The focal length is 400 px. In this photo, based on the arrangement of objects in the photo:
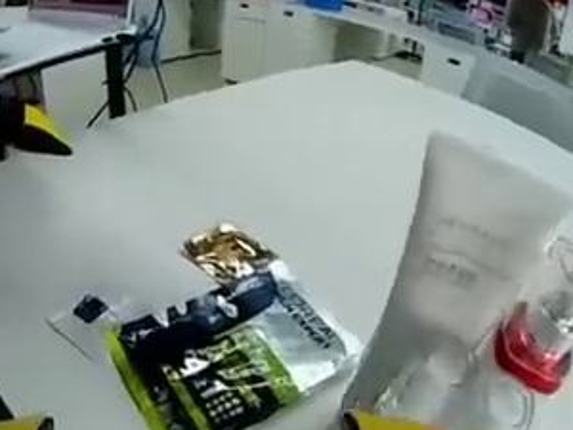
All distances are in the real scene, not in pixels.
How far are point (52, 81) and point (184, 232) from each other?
1.97 m

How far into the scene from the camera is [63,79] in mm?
1850

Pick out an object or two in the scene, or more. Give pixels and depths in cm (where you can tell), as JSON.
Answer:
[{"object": "white tube", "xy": [466, 251], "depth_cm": 14.0}, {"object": "red-collared bottle", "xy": [545, 337]}]

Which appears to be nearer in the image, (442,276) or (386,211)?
(442,276)

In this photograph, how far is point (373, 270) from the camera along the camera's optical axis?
0.36 metres

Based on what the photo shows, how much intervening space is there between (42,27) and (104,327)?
579 millimetres

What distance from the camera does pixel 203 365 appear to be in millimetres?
246

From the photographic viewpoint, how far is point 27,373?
21.1cm

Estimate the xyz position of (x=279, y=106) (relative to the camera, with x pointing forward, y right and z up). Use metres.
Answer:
(0.685, -0.007, 0.189)

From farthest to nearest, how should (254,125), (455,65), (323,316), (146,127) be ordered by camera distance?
(455,65), (254,125), (146,127), (323,316)

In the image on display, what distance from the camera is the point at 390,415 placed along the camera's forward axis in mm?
145

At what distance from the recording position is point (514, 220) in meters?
0.13

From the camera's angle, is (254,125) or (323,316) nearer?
(323,316)

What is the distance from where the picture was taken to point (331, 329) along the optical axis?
0.968 ft

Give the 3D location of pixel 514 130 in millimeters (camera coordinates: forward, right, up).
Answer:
(878, 580, 212)

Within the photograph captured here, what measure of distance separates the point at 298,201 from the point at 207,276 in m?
0.15

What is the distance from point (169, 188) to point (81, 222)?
0.345 feet

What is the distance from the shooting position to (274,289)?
0.32 meters
